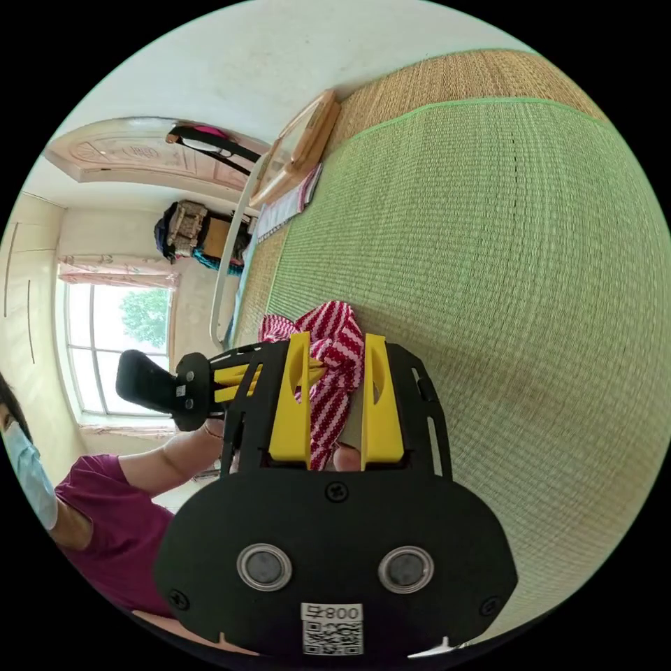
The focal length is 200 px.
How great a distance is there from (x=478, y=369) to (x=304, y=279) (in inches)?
11.71

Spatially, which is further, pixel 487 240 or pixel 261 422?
pixel 487 240

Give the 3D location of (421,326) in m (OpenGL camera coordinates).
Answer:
(0.077, 0.014, -0.173)

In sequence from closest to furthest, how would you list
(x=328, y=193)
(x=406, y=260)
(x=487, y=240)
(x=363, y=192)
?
(x=487, y=240) < (x=406, y=260) < (x=363, y=192) < (x=328, y=193)

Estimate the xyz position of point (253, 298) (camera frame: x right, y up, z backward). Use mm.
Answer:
(-258, 131, -553)

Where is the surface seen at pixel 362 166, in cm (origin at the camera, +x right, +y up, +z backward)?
(3.7, 27.7, -23.6)

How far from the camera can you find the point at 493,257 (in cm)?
12.0

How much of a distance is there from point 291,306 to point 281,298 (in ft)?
0.171

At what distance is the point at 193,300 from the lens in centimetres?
203.9

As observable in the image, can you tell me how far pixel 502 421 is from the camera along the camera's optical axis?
11.2 centimetres

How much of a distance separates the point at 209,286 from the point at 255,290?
7.024ft

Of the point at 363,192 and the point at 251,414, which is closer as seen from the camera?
the point at 251,414

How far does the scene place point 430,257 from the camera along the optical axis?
0.542ft

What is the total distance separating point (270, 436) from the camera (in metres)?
0.064

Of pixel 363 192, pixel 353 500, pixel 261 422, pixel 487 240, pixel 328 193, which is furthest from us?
pixel 328 193

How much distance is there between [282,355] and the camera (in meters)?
0.097

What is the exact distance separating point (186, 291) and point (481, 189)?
107.96 inches

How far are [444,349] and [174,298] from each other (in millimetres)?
2755

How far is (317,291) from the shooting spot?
303mm

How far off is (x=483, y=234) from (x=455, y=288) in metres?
0.055

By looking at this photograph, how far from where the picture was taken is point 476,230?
0.129 meters

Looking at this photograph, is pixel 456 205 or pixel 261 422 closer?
pixel 261 422

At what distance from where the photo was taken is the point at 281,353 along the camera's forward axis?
0.323 ft
